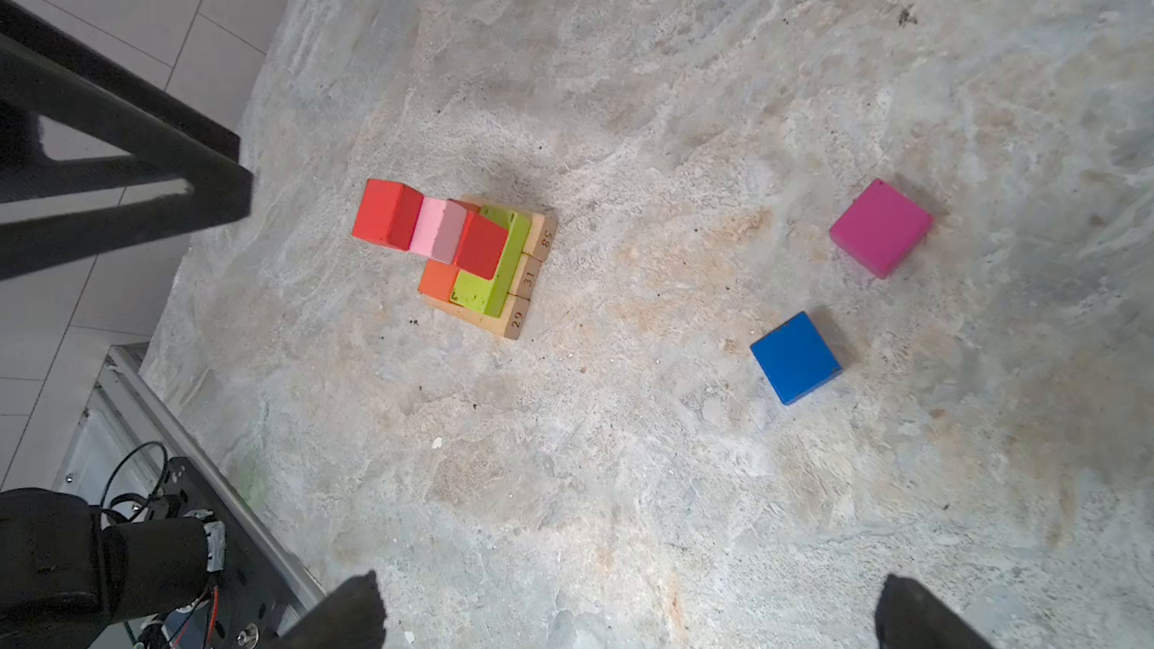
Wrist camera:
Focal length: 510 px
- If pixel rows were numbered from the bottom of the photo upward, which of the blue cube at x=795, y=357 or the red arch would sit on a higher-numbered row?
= the red arch
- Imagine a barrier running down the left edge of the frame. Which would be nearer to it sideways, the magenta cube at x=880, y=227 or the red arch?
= the red arch
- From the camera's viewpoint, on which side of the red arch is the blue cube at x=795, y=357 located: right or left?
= right
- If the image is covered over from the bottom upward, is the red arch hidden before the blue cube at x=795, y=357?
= no
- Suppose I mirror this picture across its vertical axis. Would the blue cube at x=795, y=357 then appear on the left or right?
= left
